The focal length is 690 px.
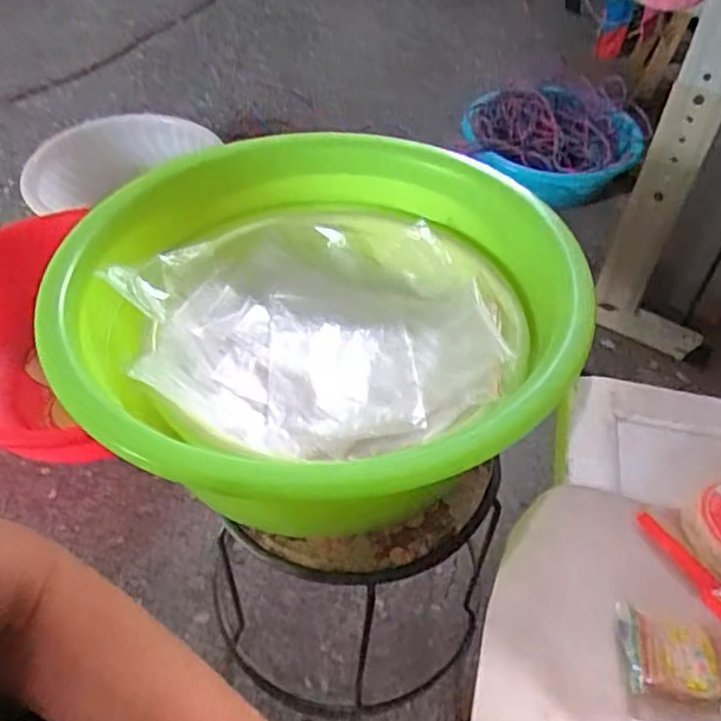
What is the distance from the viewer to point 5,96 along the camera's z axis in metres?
1.608

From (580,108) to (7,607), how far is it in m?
1.683

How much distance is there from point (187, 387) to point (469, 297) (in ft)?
0.938

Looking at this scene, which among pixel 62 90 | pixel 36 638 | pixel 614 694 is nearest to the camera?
pixel 36 638

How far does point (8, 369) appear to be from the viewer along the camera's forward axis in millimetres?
1115

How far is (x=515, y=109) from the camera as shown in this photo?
1605 mm

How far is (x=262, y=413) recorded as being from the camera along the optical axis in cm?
63.0

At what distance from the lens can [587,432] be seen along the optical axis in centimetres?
51.5

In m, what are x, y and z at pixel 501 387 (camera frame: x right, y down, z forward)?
(0.118, 0.022, 0.580)

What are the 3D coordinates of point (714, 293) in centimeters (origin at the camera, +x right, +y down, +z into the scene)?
(62.7, -11.9, 122.4)

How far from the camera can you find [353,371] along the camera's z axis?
0.671m

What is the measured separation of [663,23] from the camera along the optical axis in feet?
6.043

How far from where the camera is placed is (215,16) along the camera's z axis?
2.060 m

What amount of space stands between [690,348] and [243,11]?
166.0cm

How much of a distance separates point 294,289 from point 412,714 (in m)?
0.500

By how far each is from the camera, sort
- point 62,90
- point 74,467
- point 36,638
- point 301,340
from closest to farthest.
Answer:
point 36,638 < point 301,340 < point 74,467 < point 62,90

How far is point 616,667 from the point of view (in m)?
0.390

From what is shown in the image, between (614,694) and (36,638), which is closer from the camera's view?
(36,638)

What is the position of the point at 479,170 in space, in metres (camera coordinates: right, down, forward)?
(0.128, -0.205, 0.743)

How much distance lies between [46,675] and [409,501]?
354mm

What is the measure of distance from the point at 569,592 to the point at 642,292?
90.8 centimetres

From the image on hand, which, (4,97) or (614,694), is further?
(4,97)

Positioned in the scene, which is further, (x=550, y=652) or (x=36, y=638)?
(x=550, y=652)
